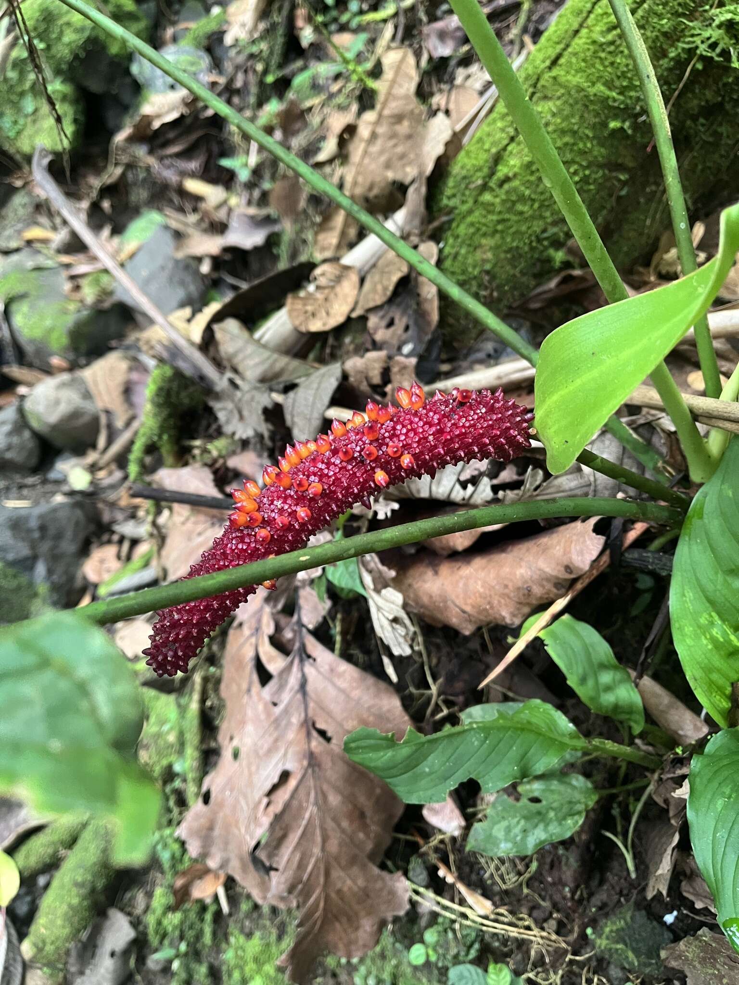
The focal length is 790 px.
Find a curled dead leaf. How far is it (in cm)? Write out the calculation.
Location: (299, 792)
Edge pixels: (258, 597), (309, 978)
Size in the image = sqrt((309 - 258)**2 + (978 - 597)**2) = 384 px
Real size ~ 17.4 cm
Depth = focal length * real size / size in the image = 790 * 17.4 / 384 = 35.8 cm
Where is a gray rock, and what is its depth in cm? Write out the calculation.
Location: (163, 275)
Edge pixels: (137, 249), (197, 306)
Size in the image = sqrt((197 - 137)**2 + (306 - 249)**2) = 83 px
Real size ~ 6.3 cm
Depth = focal length * real size / size in the image = 790 * 6.3 / 83 = 60.0 cm
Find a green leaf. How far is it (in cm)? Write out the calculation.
Location: (470, 750)
Edge pixels: (354, 762), (579, 734)
Size in the image = sqrt((579 - 354)**2 + (762 - 734)**2) = 227 px
Real size ~ 8.3 cm
Depth = focal length * real size / size in the image = 790 * 8.3 / 227 = 28.9 cm
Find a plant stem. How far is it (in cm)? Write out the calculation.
Location: (365, 546)
Edge pixels: (75, 610), (676, 511)
Size in the image = sqrt((676 - 75)**2 + (610 - 511)**2) = 609 px
Real size ~ 16.8 cm
Depth = focal length * real size / size in the image = 790 * 16.8 / 609 = 21.8 cm
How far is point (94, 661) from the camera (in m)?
0.14
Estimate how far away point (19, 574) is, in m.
0.56
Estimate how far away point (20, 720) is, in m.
0.14
